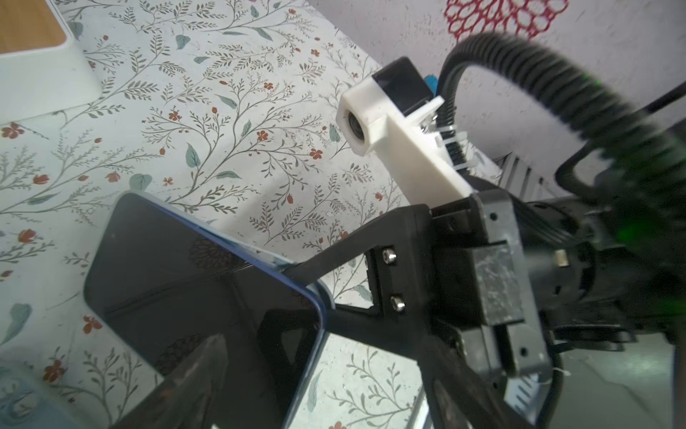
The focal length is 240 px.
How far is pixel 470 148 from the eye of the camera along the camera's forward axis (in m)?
0.447

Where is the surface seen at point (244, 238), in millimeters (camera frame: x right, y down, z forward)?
(-85, 27, 262)

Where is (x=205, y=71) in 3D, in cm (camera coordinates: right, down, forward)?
(-16.3, -18.6, 33.9)

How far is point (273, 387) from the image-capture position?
112mm

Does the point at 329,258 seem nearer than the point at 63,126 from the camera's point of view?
Yes

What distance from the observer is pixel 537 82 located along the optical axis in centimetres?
6.7

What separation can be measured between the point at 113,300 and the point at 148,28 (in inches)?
14.86

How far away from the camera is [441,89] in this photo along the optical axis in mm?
128

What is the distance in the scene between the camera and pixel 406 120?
0.420 ft

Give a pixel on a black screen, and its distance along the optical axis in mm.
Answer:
(178, 274), 127 mm

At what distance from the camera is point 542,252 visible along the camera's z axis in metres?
0.113

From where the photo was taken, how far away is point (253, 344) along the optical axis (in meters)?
0.117

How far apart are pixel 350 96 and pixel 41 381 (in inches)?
11.29

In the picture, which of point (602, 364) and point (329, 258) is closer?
point (329, 258)

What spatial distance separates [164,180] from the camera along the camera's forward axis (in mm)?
261

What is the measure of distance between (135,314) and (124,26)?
0.390 m

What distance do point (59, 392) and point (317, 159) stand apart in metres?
0.312

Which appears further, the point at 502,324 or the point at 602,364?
the point at 602,364
